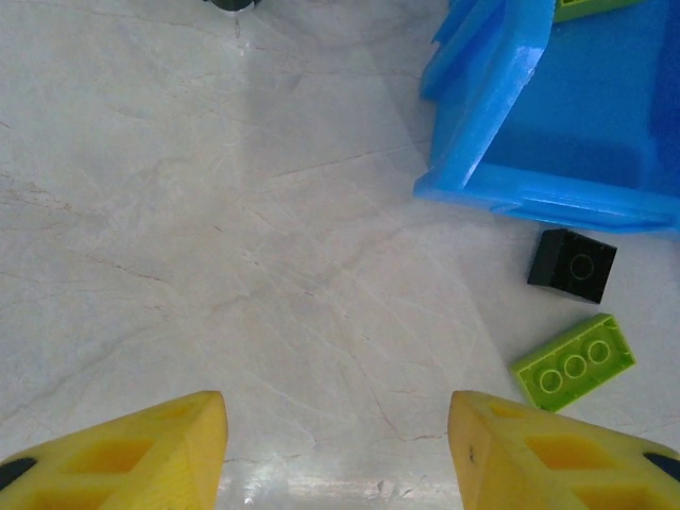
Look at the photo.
Best lateral move for the gripper to clear the black lego @ x=574, y=265: left.
To be horizontally centred in the photo, the green lego @ x=574, y=362 would need to move left.
The black lego @ x=574, y=265 is the target; the vertical direction the green lego @ x=574, y=362 needs to travel in the image is up.
